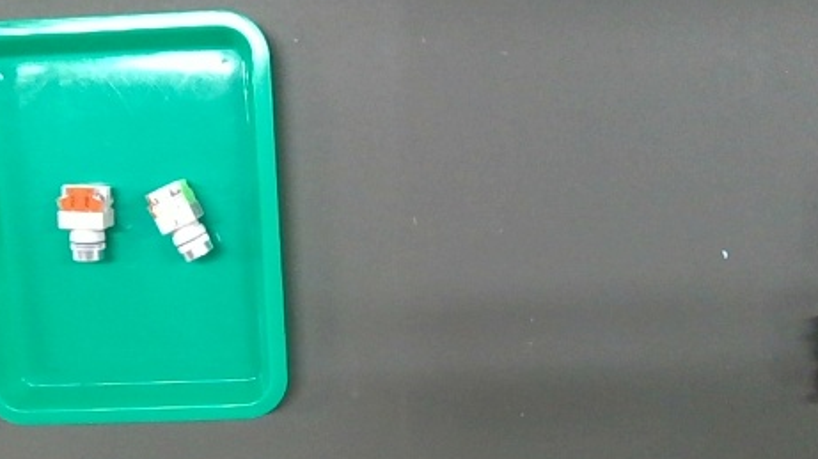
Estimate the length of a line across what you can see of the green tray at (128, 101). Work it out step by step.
True size: about 33.0 cm
Edge pixels: (101, 18), (122, 420)
Size in pixels = sqrt((122 - 101)^2 + (420 - 18)^2) = 403 px
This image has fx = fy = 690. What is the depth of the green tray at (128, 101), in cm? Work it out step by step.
Distance from the camera = focal length * true size / size in pixels = 690 * 33.0 / 403 = 56.5 cm
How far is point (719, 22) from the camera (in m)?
0.542
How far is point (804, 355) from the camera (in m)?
0.588
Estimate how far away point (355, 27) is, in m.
0.551
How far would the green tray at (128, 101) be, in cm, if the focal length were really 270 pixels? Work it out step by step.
Distance from the camera = focal length * true size / size in pixels = 270 * 33.0 / 403 = 22.1 cm
